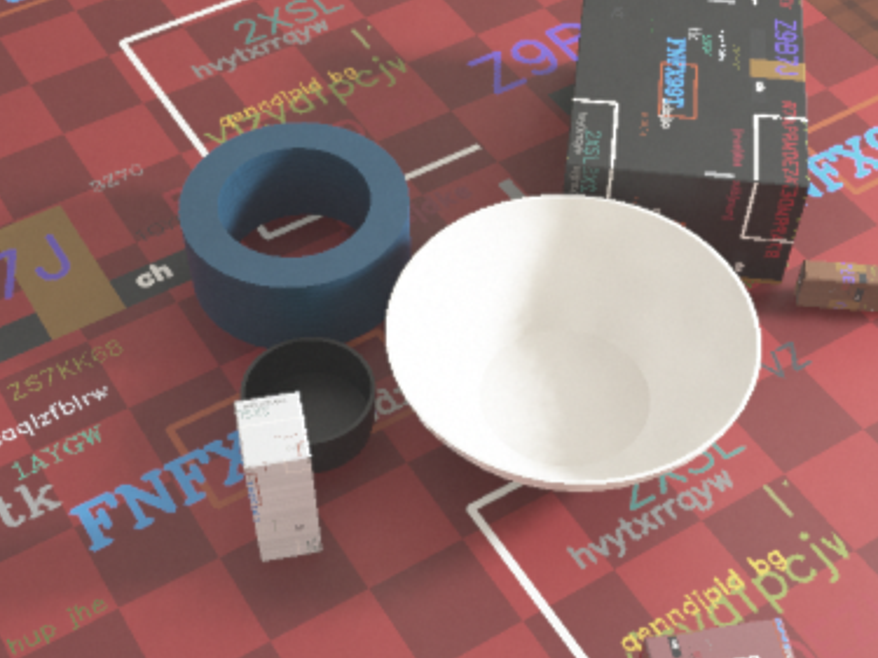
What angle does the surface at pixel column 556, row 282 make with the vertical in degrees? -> 47°
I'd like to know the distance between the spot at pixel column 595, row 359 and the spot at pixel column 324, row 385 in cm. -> 13 cm
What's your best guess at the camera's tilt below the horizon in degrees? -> 50°
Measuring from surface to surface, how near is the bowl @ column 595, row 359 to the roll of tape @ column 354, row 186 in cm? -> 2 cm
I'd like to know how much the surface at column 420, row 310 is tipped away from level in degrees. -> 55°
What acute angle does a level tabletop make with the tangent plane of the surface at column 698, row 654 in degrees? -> 0°
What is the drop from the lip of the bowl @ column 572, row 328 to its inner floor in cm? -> 5 cm
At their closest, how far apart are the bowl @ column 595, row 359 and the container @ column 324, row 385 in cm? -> 2 cm
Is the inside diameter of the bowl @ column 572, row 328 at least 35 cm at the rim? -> no
